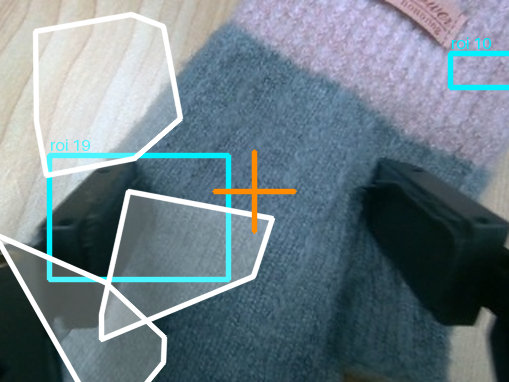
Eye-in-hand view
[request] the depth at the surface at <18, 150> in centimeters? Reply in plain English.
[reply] 11.2 centimetres.
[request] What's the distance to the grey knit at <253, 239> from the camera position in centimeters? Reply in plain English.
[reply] 9.2 centimetres or so.
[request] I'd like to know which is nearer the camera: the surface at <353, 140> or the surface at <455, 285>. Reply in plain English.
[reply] The surface at <455, 285> is closer.
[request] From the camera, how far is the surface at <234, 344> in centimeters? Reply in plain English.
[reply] I'd estimate 8.5 centimetres.
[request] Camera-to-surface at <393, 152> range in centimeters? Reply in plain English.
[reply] Depth: 10.6 centimetres.
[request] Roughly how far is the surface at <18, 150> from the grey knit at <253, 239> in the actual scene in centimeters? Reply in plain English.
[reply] The distance is about 8.7 centimetres.
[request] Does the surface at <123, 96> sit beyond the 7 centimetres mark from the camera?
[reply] Yes
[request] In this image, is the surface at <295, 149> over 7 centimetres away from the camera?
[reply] Yes
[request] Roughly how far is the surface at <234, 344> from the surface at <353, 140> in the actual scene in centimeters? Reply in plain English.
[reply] I'd say 6.6 centimetres.
